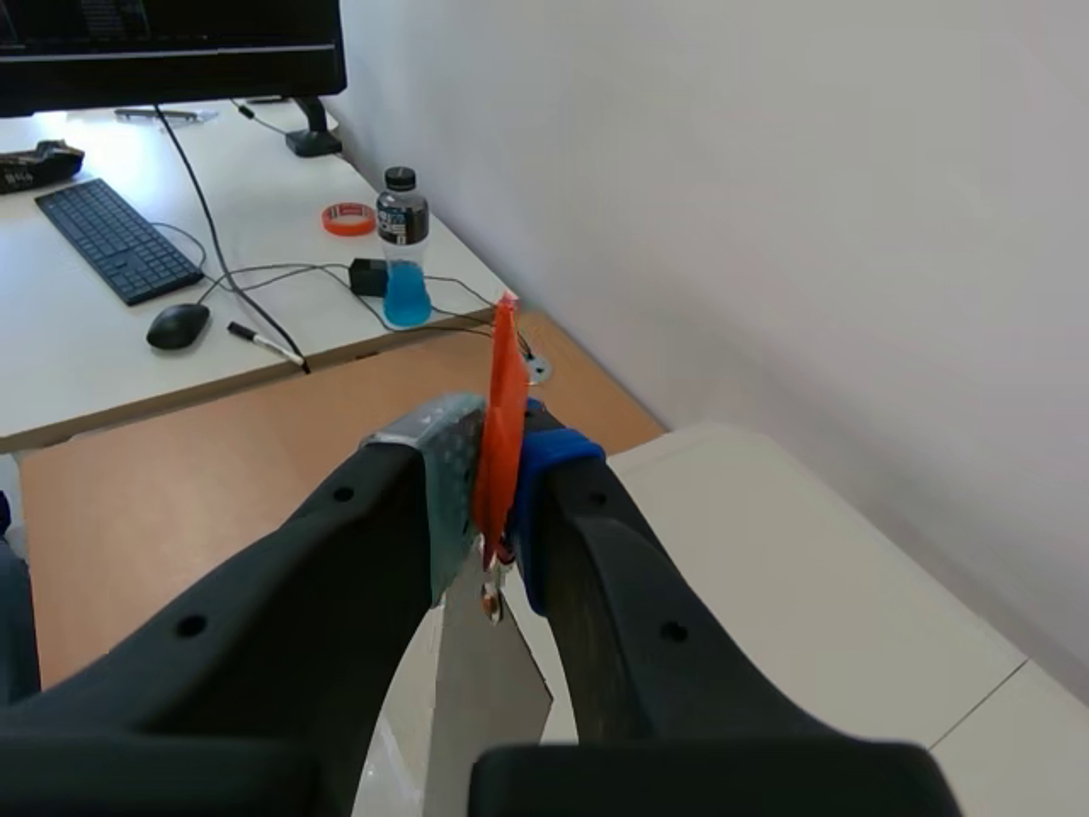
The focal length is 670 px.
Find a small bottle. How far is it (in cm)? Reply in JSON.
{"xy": [402, 205], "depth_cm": 86.5}
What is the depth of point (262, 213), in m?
1.201
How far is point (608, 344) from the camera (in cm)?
95.9
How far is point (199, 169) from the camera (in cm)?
131.5
